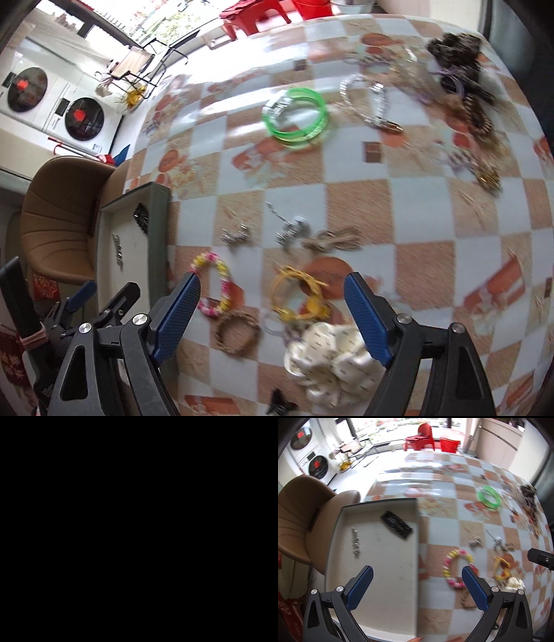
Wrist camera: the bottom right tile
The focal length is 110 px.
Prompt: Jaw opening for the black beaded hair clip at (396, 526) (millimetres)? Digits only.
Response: 32

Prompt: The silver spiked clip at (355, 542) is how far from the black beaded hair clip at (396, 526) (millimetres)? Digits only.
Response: 108

